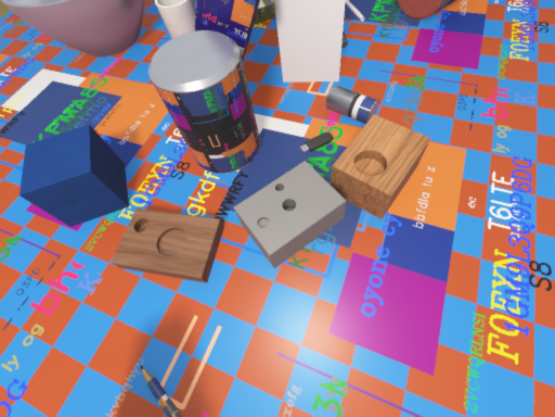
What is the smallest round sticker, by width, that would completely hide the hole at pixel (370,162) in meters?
Approx. 0.027 metres.
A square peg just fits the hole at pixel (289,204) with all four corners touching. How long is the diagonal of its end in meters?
Approx. 0.012 metres.
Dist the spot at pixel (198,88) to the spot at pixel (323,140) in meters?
Approx. 0.142 metres.
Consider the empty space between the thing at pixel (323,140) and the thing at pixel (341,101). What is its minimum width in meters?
Approx. 0.027 metres.
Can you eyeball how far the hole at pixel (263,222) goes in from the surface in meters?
Approx. 0.004 metres.
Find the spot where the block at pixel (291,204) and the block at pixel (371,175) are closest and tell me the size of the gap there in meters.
Approx. 0.010 metres.
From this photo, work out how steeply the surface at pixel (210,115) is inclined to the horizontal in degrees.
Approx. 90°.
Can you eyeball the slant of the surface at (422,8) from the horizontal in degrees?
Approx. 90°.
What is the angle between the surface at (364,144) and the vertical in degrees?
Approx. 88°.
